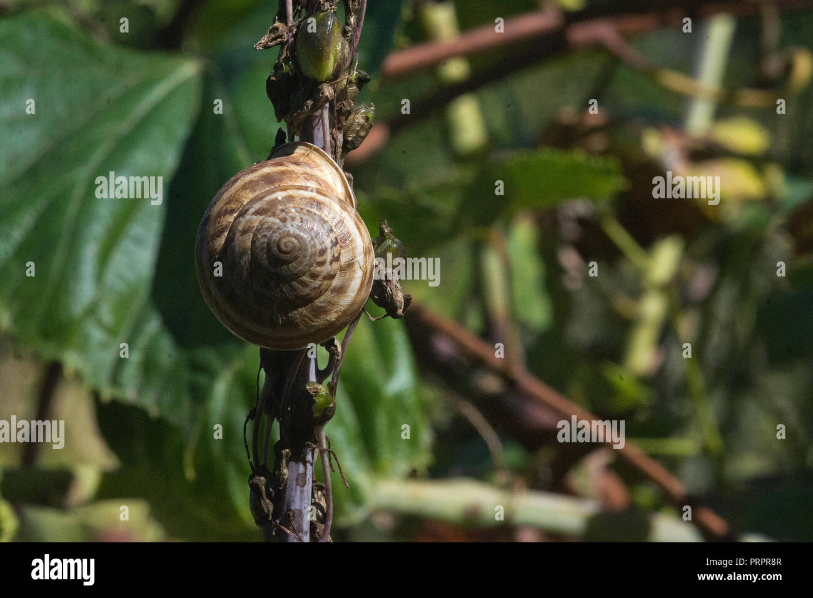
**Question:** Can you tell how much farther the camera is from the blurred green leaf at [544, 181] than from point [302, 269]? Use centimetres. Roughly is fine.
**Answer:** 6cm.

**Question:** If you stretched a string from the green flower bud at [320, 46] straight to the brown branch at [568, 410], how long would it be? Use centimetres. Roughly is fine.
**Answer:** 8cm.

**Question:** From this vantage point, how far off is the green flower bud at [320, 46]? Use centimetres. Roughly is fine.
**Answer:** 9cm.

**Question:** From where the camera sits, does the brown snail shell at [286, 251] lie nearer than the blurred branch at [514, 503]? True or false?
**Answer:** True.

**Question:** I want to know how far the green leaf at [377, 413] is from the camera. Use centimetres. Roughly is fine.
**Answer:** 15cm.

**Question:** From this vantage point, how far off is the brown branch at [568, 410]? Use centimetres. Roughly is fine.
**Answer:** 16cm.

